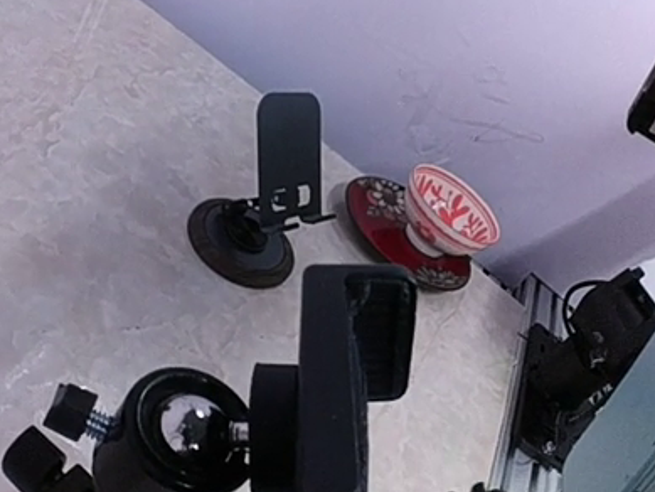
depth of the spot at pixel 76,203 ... 41.3 centimetres
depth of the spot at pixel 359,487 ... 7.6 centimetres
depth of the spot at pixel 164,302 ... 39.6 centimetres
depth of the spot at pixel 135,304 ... 38.2 centimetres
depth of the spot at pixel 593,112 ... 63.4 centimetres
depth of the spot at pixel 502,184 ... 71.1 centimetres
